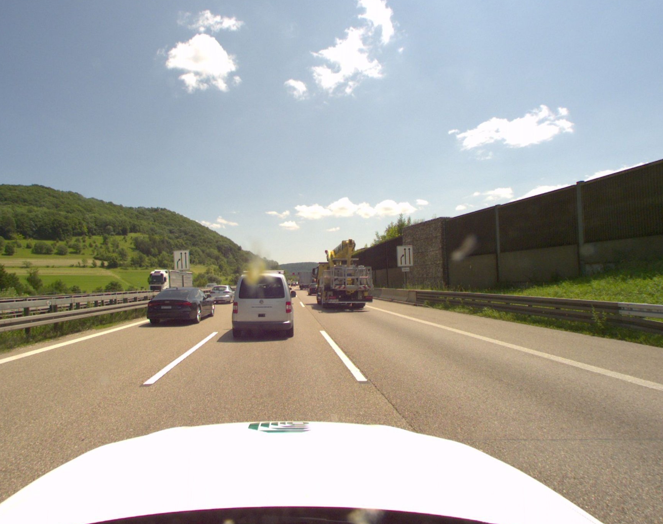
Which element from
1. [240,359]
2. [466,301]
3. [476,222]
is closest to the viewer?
[240,359]

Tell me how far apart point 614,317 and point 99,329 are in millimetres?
15551

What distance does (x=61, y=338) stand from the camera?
10.2 metres

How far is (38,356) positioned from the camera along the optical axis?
7089 mm

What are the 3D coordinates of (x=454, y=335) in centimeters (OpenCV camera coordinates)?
(327, 201, 1081)

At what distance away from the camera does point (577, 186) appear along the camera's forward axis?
1967cm

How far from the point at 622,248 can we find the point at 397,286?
1688 cm

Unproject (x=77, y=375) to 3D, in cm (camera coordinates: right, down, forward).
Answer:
(-430, 189, 561)

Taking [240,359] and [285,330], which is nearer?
[240,359]

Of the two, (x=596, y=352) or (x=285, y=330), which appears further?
(x=285, y=330)

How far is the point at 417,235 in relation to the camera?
31.5m

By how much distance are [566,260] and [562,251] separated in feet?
1.59

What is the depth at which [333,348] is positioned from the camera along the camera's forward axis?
8.42 m

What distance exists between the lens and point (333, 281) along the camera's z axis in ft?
63.2

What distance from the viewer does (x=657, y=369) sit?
22.9 feet

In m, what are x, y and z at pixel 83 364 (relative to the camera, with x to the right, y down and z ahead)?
(-4.80, 1.95, 6.43)

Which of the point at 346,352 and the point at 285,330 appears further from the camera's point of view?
the point at 285,330

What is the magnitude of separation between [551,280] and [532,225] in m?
3.13

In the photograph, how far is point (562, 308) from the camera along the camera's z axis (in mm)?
13398

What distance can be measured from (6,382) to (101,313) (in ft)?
28.3

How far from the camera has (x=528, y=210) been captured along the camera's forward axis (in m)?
22.2

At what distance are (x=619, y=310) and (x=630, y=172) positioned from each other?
9.42 metres

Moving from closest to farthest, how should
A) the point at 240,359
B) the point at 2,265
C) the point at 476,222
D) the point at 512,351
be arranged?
the point at 240,359, the point at 512,351, the point at 476,222, the point at 2,265
